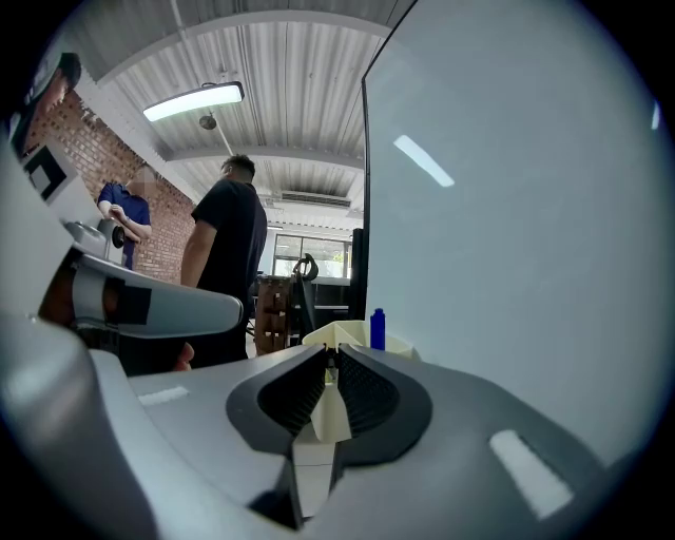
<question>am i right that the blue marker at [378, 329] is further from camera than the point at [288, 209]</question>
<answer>nope</answer>
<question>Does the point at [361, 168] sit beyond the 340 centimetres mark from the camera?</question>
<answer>nope</answer>
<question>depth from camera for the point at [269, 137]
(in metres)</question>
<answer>The point at [269, 137] sits about 1.698 metres away.</answer>
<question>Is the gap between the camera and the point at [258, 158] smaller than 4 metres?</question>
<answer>yep</answer>
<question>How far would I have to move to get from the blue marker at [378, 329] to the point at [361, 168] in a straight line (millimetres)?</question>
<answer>The distance is about 2516 millimetres.</answer>
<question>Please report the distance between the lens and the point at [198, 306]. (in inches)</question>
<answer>Around 3.0 inches.</answer>
